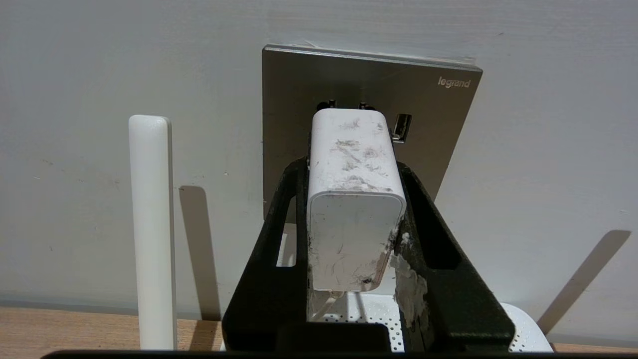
**Can I get the width of the adapter at x=354, y=200?**
3.1 cm.

**From the camera's point of view, is the grey wall socket at x=433, y=130 or the adapter at x=354, y=200 farther away?**
The grey wall socket.

**Report the longest visible dimension of the adapter at x=354, y=200.**
7.0 cm.

